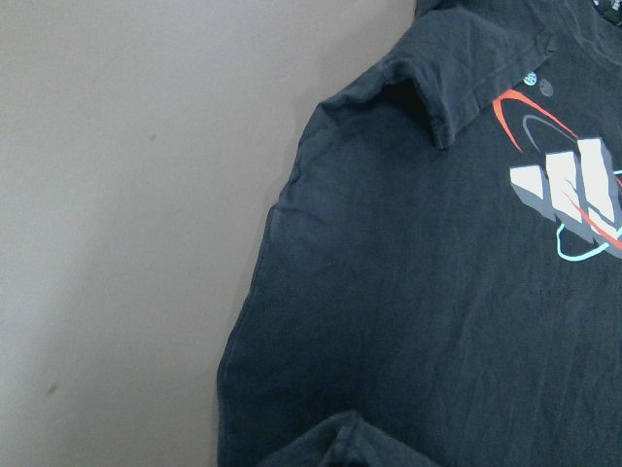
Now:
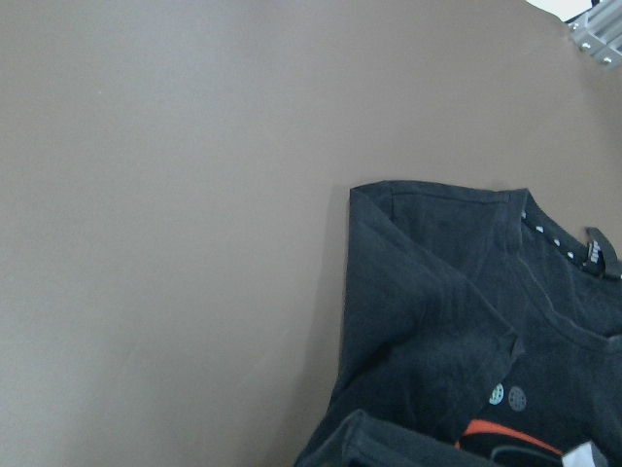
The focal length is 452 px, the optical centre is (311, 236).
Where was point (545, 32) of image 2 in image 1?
out of view
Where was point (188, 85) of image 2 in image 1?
out of view
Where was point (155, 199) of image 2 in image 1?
out of view
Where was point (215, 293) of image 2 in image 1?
out of view
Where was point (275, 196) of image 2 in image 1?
out of view
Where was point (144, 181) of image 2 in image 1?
out of view
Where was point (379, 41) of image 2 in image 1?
out of view
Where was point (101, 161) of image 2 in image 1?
out of view
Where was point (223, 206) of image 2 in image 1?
out of view
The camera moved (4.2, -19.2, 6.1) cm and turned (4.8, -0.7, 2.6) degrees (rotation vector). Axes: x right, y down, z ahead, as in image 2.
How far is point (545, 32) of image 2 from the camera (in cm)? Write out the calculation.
Match in image 1: out of view, so can't triangulate
Estimated depth ≈ 50.9 cm
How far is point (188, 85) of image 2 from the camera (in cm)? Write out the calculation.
Match in image 1: out of view, so can't triangulate
Estimated depth ≈ 34.4 cm
